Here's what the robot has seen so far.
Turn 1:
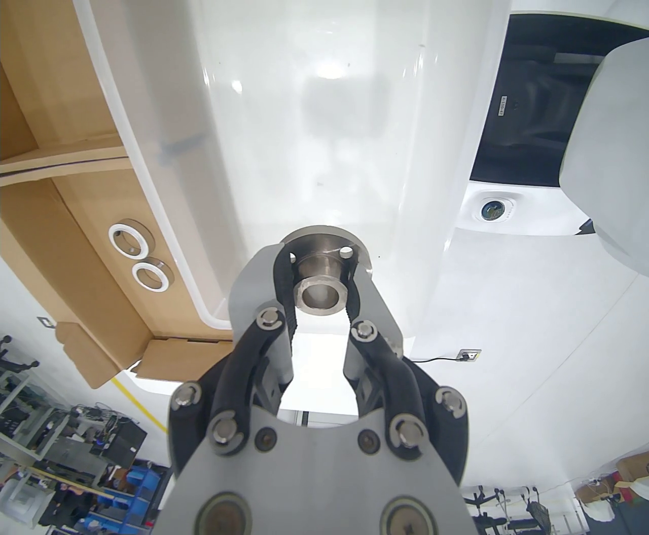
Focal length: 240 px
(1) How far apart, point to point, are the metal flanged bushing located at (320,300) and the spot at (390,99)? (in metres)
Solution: 0.170
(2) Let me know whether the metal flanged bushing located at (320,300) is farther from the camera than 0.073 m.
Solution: yes
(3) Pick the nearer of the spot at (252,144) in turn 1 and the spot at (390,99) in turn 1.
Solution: spot at (390,99) in turn 1
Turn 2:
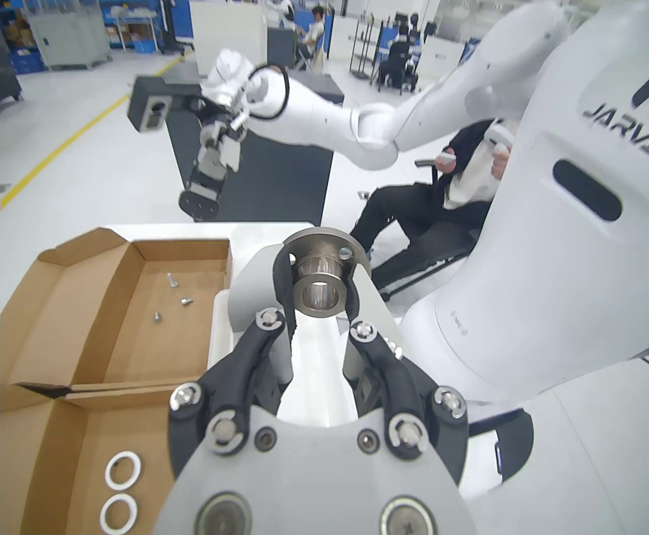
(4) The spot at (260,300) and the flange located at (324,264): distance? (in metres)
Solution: 0.048
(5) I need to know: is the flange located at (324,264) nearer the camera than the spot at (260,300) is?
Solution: no
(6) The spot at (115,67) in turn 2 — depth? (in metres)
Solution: 4.031
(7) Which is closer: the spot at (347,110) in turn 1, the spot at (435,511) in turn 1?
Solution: spot at (435,511) in turn 1
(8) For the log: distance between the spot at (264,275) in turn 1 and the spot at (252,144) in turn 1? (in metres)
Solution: 0.165
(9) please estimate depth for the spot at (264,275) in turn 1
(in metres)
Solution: 0.104
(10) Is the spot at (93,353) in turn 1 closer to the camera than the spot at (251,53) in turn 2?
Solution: yes
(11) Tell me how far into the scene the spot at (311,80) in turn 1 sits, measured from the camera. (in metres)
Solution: 0.184
